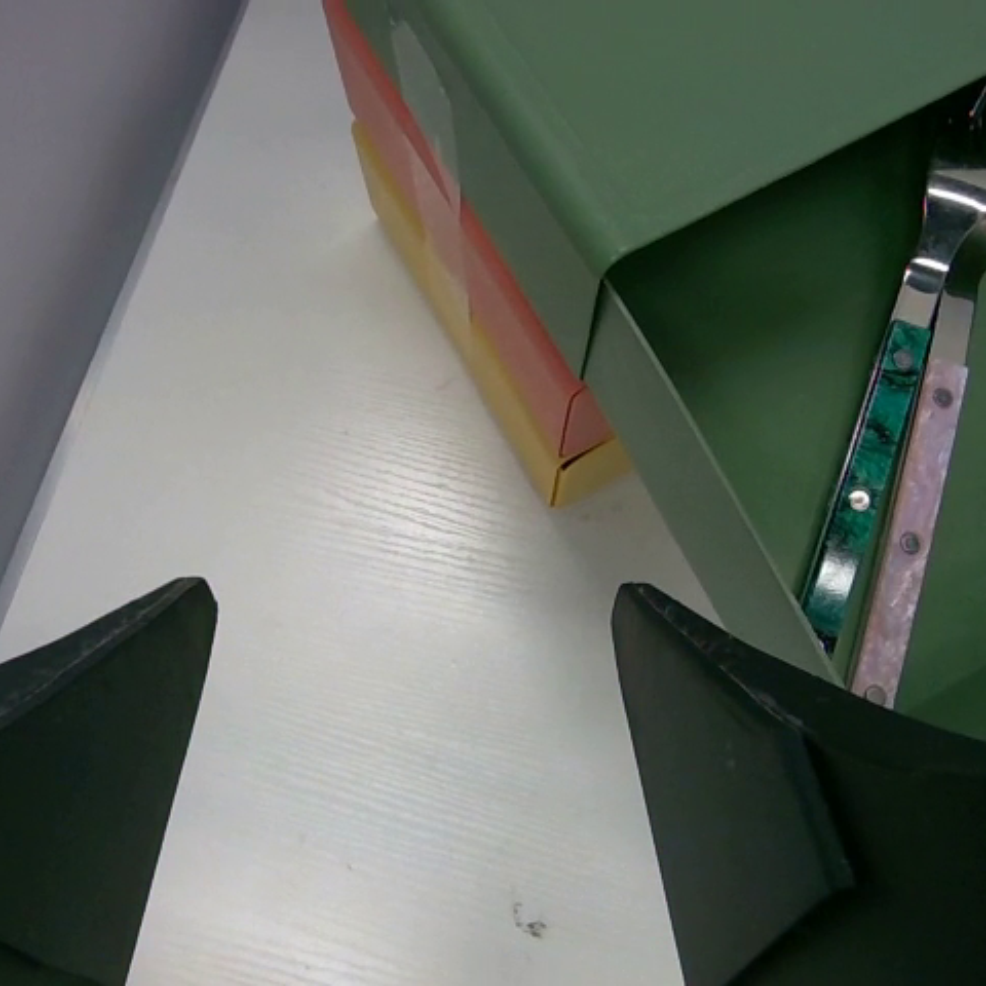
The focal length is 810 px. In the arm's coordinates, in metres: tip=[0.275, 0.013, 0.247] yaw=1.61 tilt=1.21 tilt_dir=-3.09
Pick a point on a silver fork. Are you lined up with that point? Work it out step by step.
Silver fork: pixel (980, 148)
Where the gripper would land if lowered straight down: (453, 708)
Gap right in the picture: about 0.168 m
Gap up in the picture: about 0.150 m
Picture right, in the arm's axes = (cos(yaw), sin(yaw)) = (cos(1.61), sin(1.61)) = (-0.039, 0.999)
Picture up, in the arm's axes = (-sin(yaw), cos(yaw)) = (-0.999, -0.039)
Move = gap right * picture right + gap up * picture up = 0.168 * (-0.039, 0.999) + 0.150 * (-0.999, -0.039) = (-0.156, 0.162) m
Goal = tip + move = (0.275, 0.013) + (-0.156, 0.162) = (0.119, 0.175) m
Distance to move = sqrt((-0.156)^2 + 0.162^2) = 0.225 m
Lined up (within 0.02 m)? 0.225 >= 0.02, so no
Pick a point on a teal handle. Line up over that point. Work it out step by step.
Teal handle: pixel (882, 430)
Where the gripper would land if lowered straight down: (453, 708)
Gap right in the picture: about 0.133 m
Gap up in the picture: about 0.066 m
Picture right, in the arm's axes = (cos(yaw), sin(yaw)) = (cos(1.61), sin(1.61)) = (-0.039, 0.999)
Picture up, in the arm's axes = (-sin(yaw), cos(yaw)) = (-0.999, -0.039)
Move = gap right * picture right + gap up * picture up = 0.133 * (-0.039, 0.999) + 0.066 * (-0.999, -0.039) = (-0.071, 0.130) m
Goal = tip + move = (0.275, 0.013) + (-0.071, 0.130) = (0.204, 0.143) m
Distance to move = sqrt((-0.071)^2 + 0.130^2) = 0.148 m
Already lined up (within 0.02 m)? 0.148 >= 0.02, so no
